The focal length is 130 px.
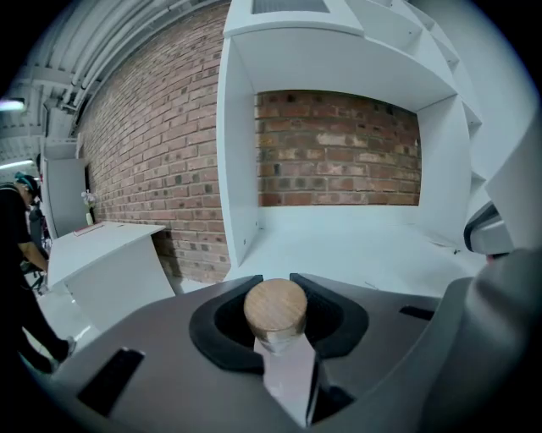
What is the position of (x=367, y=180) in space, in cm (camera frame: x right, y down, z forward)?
(39.6, -14.4, 45.3)

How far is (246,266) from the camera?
245mm

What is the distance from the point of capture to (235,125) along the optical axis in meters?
0.226

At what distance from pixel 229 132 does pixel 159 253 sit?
907 millimetres

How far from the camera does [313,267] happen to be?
0.243 metres

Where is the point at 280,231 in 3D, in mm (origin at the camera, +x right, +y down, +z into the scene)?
(29, 57, 435)

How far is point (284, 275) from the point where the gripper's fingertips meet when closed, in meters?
0.129

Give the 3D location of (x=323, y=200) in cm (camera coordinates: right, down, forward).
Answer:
(20.9, -5.7, 49.3)

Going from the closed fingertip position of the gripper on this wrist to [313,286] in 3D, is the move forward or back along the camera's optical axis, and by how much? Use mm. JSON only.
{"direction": "back", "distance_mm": 30}

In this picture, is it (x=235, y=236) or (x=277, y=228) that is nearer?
(x=235, y=236)

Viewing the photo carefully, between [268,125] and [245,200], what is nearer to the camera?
[245,200]

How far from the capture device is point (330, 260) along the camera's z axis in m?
0.266

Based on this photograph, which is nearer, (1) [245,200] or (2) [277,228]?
(1) [245,200]

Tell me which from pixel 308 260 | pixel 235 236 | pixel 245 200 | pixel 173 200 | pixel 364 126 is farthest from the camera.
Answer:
pixel 173 200

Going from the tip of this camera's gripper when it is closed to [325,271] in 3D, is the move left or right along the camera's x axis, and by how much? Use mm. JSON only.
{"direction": "right", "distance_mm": 98}

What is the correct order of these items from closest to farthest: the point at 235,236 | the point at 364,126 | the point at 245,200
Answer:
the point at 235,236, the point at 245,200, the point at 364,126

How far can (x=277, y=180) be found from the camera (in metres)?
0.492

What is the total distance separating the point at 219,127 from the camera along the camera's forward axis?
0.593 feet

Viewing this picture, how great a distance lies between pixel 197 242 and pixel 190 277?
11.59 inches

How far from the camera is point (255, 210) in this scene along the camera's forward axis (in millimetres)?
398

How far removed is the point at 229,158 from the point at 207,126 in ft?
1.388

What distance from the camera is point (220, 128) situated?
182mm

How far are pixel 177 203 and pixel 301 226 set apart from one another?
59.9 cm

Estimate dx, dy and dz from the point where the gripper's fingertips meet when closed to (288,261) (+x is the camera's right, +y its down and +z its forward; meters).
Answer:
(0.027, 0.048, 0.155)

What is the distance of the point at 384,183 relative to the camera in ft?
1.463

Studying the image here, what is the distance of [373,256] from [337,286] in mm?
284

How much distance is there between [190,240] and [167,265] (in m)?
0.355
